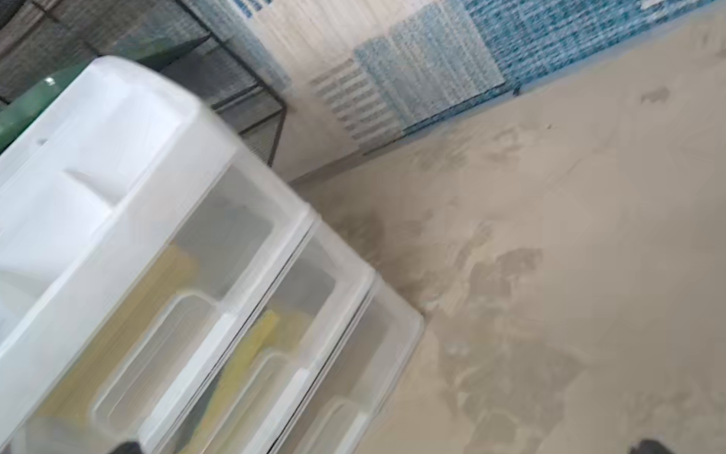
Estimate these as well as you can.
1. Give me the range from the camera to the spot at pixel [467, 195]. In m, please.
Maybe 0.46 m.
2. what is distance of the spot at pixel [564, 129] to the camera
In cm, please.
The depth is 43 cm.
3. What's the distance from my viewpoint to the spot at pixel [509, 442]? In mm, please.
About 317 mm.
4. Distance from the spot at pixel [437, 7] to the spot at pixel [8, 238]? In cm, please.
40 cm
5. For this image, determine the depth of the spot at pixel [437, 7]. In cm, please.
The camera is 50 cm from the spot at pixel [437, 7].
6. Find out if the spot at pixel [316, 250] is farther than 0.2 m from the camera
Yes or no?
yes
